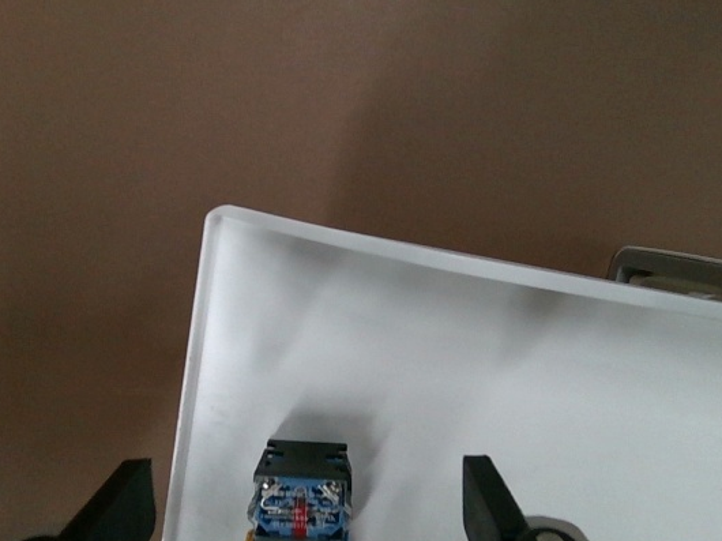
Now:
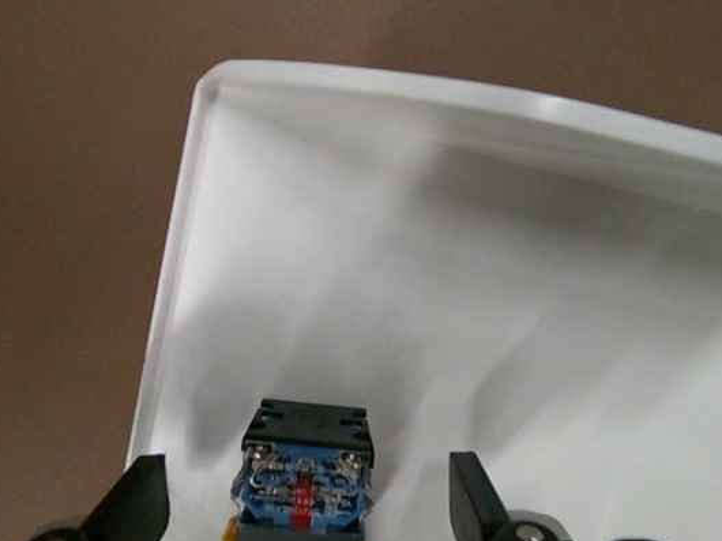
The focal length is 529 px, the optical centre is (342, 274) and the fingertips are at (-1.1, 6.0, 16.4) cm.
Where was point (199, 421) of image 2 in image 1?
[221, 461]
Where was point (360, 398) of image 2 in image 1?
[342, 436]
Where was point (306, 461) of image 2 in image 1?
[300, 489]
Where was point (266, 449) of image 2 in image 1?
[271, 481]
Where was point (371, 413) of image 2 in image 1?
[350, 447]
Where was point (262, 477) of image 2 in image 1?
[269, 502]
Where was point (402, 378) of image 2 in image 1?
[373, 421]
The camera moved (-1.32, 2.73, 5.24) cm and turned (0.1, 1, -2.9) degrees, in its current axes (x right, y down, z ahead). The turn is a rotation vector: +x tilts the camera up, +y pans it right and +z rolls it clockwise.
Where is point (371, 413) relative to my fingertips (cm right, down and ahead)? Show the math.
In image 1: (350, 447)
Lens distortion: small
Without the rotation = (350, 447) rotated by (-0.1, -1, 2.9) degrees = (332, 448)
Parallax in x = 332 - 371 = -39 px
Pixels from centre = 332 - 342 = -10 px
Depth = (focal length × move right - pixels from centre × move ahead) / parallax = (529 × (-1.32) - (-10) × 5.24) / (-39) = (-698.28 - (-52.4)) / (-39) = -645.88 / (-39) = 16.6 cm
Right of the camera = (x - centre x) × depth / focal length = (371 - 342) × 16.6 / 529 = 0.9 cm
Down from the camera = (y - centre y) × depth / focal length = (413 - 274) × 16.6 / 529 = 4.4 cm
Offset = (right, down, depth) - fingertips = (0.9, 4.4, 16.6) - (-1.1, 6.0, 16.4) = (2.0, -1.6, 0.2) cm
Would closing now pinch that exact spot? maybe
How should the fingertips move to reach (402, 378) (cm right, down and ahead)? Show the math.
In image 1: (373, 421)
Lens distortion: small
Without the rotation = (373, 421) rotated by (-0.1, -1, 2.9) degrees = (356, 423)
Parallax in x = 356 - 402 = -46 px
Pixels from centre = 356 - 342 = 14 px
Depth = (focal length × move right - pixels from centre × move ahead) / parallax = (529 × (-1.32) - 14 × 5.24) / (-46) = (-698.28 - 73.36) / (-46) = -771.64 / (-46) = 16.8 cm
Right of the camera = (x - centre x) × depth / focal length = (402 - 342) × 16.8 / 529 = 1.9 cm
Down from the camera = (y - centre y) × depth / focal length = (378 - 274) × 16.8 / 529 = 3.3 cm
Offset = (right, down, depth) - fingertips = (1.9, 3.3, 16.8) - (-1.1, 6.0, 16.4) = (3.0, -2.7, 0.4) cm
Would closing now pinch that exact spot? no
